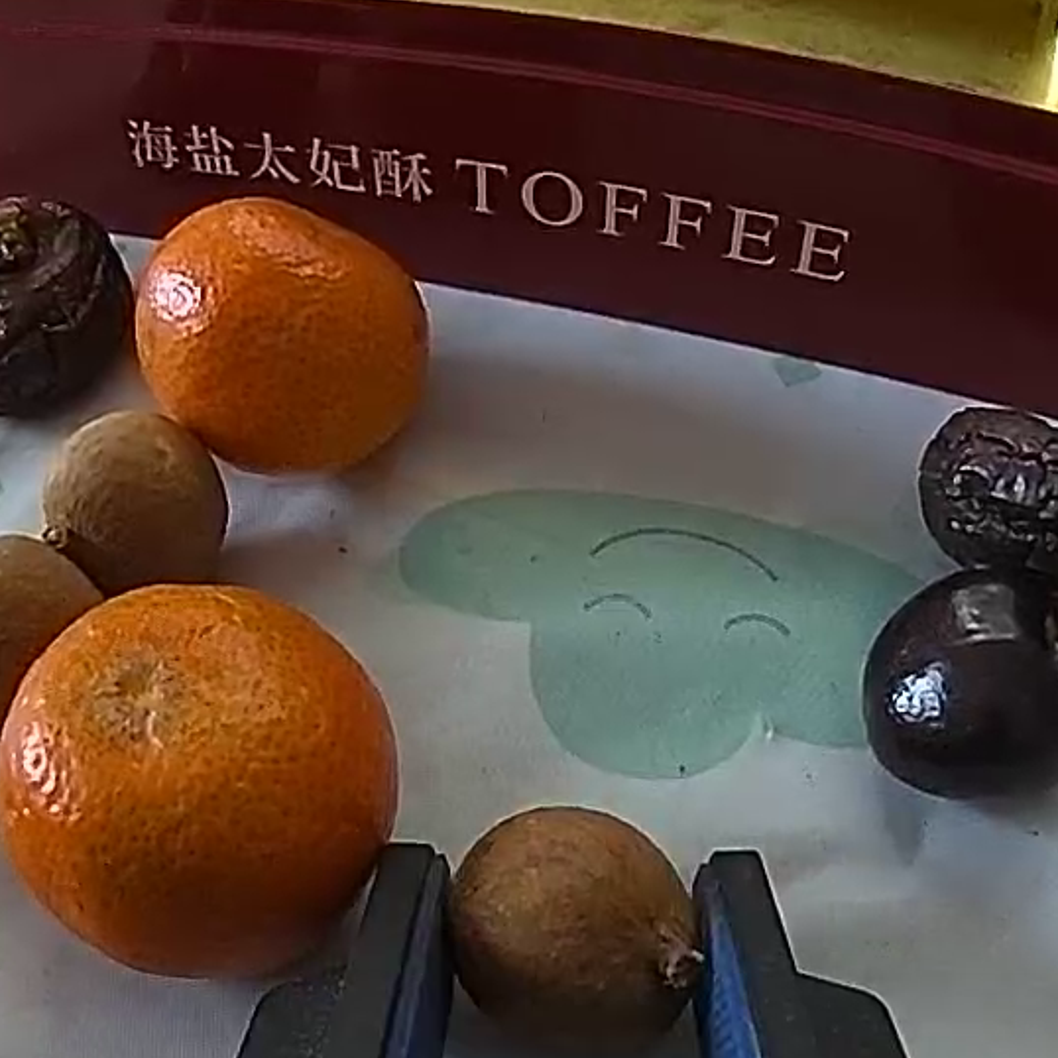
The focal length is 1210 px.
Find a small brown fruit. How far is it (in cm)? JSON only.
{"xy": [569, 925], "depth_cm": 10.8}
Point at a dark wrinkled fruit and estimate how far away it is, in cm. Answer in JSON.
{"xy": [22, 311], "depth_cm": 16.5}
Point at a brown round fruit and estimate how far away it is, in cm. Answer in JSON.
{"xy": [132, 498], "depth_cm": 13.9}
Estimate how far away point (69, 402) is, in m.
0.178
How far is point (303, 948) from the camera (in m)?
0.114
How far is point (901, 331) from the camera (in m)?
0.179
